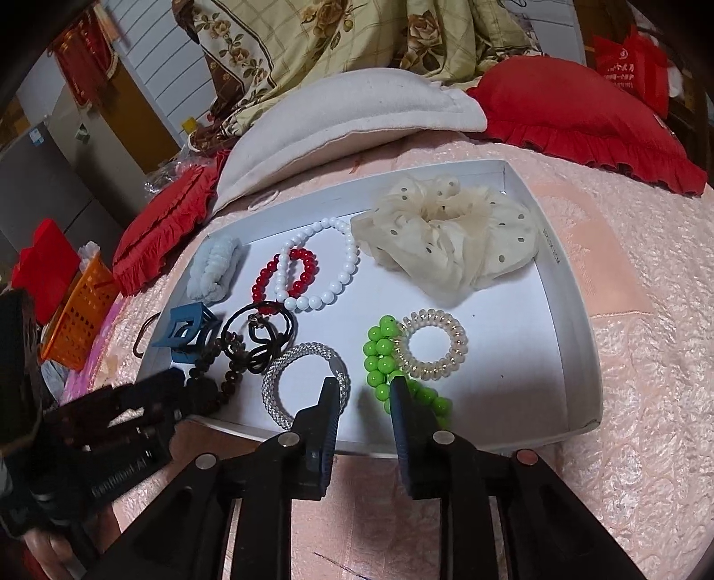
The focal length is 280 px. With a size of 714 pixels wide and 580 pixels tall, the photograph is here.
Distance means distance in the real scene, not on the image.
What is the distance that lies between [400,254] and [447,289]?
0.106 ft

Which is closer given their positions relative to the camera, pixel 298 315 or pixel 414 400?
pixel 414 400

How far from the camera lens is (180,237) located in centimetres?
33.0

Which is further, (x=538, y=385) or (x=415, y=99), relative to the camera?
(x=415, y=99)

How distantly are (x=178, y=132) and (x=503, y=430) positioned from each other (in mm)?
1477

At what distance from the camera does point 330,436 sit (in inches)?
3.35

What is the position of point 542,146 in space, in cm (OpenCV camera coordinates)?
(20.4, -19.0, 21.1)

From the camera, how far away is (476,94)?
0.289 metres

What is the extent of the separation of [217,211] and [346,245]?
262 millimetres

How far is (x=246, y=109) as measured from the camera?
2.047 feet

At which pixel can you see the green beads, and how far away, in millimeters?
(379,357), 152 millimeters

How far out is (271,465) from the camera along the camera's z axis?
0.212 ft

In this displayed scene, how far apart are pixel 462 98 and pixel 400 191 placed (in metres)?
0.182

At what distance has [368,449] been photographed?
0.117 metres

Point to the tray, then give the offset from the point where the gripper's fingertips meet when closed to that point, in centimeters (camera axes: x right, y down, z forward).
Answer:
[576,321], offset (10.5, -3.4, -2.5)

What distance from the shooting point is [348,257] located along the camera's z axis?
0.210 m

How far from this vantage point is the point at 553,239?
4.95 inches

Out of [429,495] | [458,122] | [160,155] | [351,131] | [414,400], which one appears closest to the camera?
[429,495]

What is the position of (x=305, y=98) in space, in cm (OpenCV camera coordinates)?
(-7.6, -30.7, 29.3)
